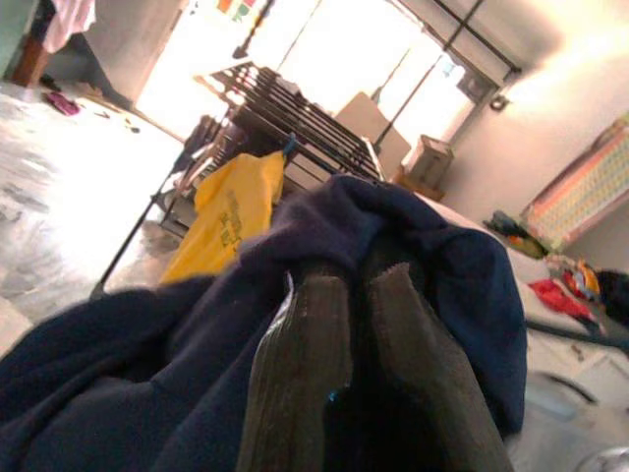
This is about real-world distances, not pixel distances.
How far is point (377, 359) from point (338, 231)?

About 4.1 cm.

Give the depth of point (56, 418) relative to the camera.

About 12.6 cm.

how far away is point (413, 223) from the camera in this shot

About 10.7 cm.

